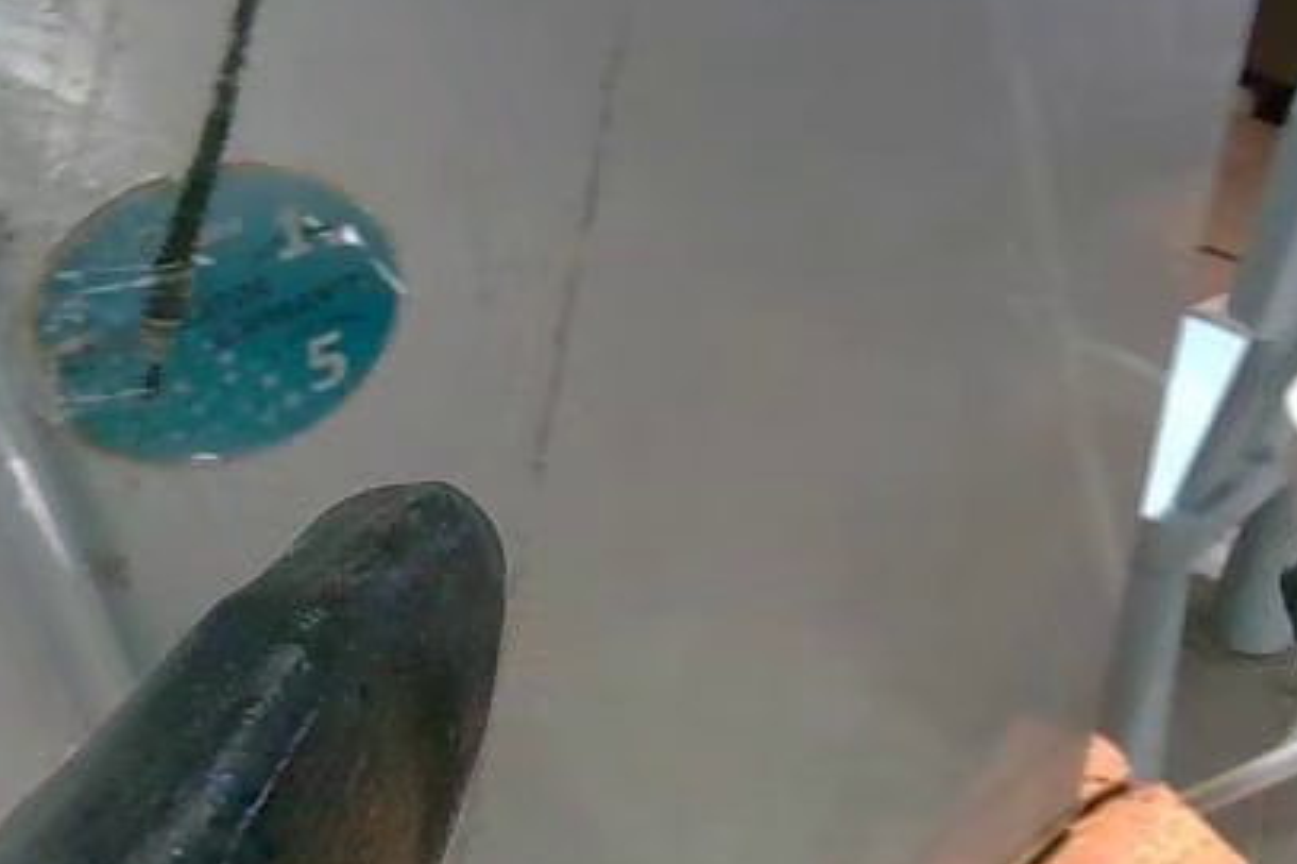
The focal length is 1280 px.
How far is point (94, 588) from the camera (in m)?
0.276
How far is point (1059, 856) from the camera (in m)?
0.781
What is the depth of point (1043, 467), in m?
0.542
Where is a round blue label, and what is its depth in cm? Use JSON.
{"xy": [205, 317], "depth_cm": 26.0}
